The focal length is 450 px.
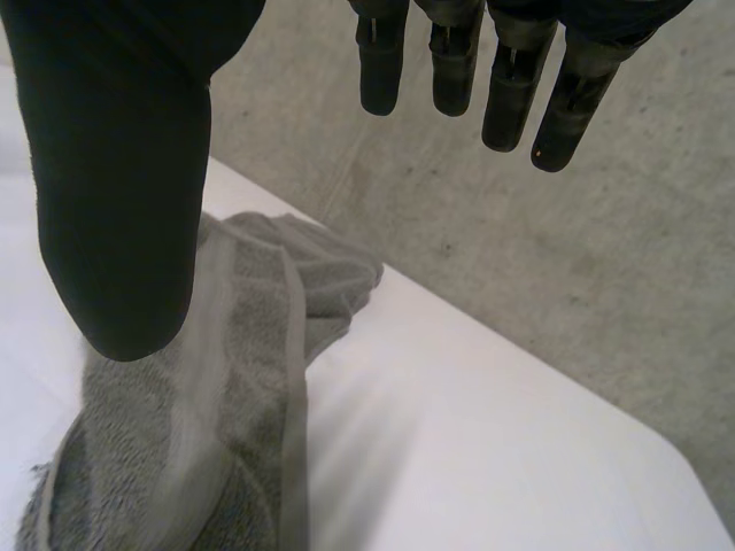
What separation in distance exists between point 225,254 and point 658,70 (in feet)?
1.90

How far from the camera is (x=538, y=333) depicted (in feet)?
2.27

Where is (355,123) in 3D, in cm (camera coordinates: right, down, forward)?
(-1.3, -23.7, 72.3)

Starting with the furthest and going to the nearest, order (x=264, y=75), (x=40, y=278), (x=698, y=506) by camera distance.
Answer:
1. (x=264, y=75)
2. (x=698, y=506)
3. (x=40, y=278)

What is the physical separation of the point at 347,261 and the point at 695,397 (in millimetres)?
531

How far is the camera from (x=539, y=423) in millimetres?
524

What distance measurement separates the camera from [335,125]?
2.407 ft

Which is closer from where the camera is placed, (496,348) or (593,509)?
(593,509)

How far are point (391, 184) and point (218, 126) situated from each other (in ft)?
1.11

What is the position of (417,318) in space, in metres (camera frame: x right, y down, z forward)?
(0.073, 0.064, 0.617)

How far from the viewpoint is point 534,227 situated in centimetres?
66.2

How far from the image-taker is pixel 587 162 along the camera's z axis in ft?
2.04

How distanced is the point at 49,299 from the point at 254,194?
455mm

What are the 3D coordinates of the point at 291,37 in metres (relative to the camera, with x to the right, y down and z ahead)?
(-0.117, -0.380, 0.728)

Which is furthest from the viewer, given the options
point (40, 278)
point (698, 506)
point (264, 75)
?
point (264, 75)

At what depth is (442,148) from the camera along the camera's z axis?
0.68 metres

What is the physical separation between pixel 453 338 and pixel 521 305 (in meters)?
0.15

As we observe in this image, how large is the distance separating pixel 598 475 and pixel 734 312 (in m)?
0.32

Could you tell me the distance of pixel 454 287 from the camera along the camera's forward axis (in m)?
0.72

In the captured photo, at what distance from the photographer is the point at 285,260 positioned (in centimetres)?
45.4

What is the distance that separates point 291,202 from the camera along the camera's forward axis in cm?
78.9

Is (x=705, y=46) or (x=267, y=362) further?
(x=705, y=46)

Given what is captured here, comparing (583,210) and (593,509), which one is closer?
(593,509)
